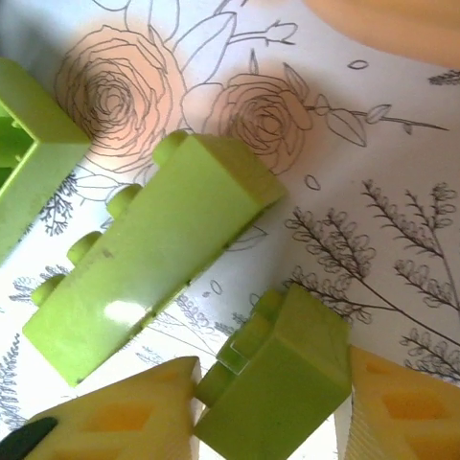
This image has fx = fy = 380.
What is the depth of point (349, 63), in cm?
8.9
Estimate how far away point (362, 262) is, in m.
0.097
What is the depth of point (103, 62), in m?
0.102
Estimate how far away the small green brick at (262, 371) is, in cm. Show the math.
Real span ≈ 2.6 cm
Edge pixels: (225, 343), (324, 420)
Apparent span = √((324 − 225)² + (420 − 343)²) = 125 px
Distance = focal length × real span ÷ apparent span = 380 × 2.6 ÷ 125 = 7.9 cm
